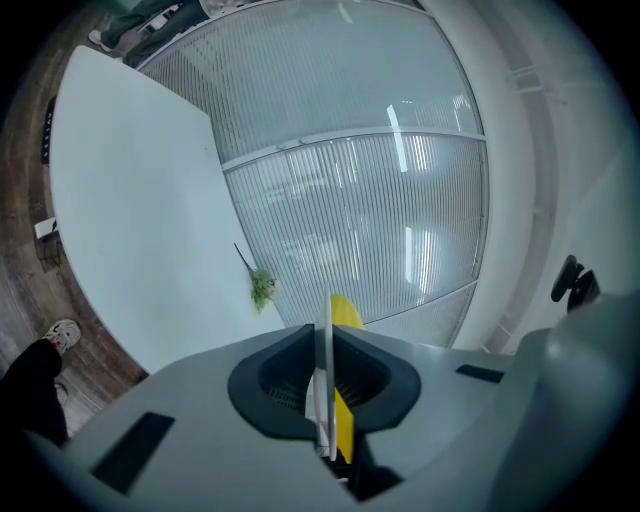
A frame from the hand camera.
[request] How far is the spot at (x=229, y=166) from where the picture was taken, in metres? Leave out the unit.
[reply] 0.528
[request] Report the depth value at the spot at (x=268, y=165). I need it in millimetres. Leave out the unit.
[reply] 565
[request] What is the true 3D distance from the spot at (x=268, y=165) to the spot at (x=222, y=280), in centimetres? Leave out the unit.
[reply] 48.9
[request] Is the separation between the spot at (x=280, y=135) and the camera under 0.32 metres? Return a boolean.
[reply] False
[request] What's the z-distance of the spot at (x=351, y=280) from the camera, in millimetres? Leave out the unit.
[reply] 818
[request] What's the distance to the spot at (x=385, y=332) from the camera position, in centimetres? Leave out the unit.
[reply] 100.3
